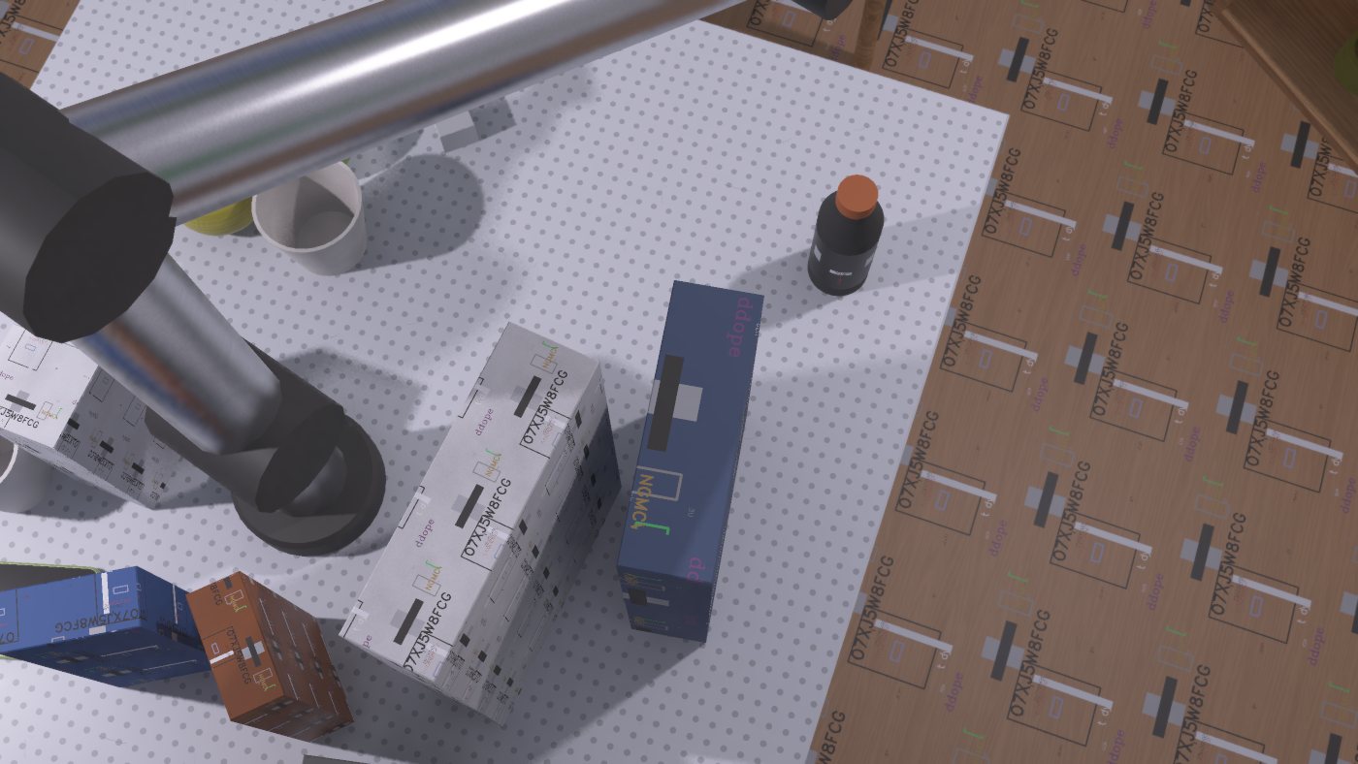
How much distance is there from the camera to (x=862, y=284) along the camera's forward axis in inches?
45.08

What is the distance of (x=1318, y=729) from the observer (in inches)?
69.34

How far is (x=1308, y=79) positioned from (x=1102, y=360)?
543mm

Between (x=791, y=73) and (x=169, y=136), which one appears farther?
(x=791, y=73)

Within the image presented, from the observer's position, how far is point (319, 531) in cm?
104.7

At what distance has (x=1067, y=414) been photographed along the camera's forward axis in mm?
1893

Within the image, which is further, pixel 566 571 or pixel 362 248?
pixel 362 248

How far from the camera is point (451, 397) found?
1117 mm

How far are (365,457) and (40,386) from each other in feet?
0.78

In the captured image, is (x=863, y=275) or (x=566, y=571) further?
(x=863, y=275)

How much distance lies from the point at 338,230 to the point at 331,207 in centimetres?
2.0

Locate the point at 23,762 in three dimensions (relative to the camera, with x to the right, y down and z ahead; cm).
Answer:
(-48.3, 28.1, 102.9)

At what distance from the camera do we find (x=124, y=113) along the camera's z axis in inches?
24.05

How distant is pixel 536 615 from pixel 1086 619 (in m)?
1.05

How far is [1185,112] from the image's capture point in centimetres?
203.7

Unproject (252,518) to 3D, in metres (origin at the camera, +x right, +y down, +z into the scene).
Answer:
(-0.321, 0.103, 1.051)

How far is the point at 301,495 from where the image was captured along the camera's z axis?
1.00 metres
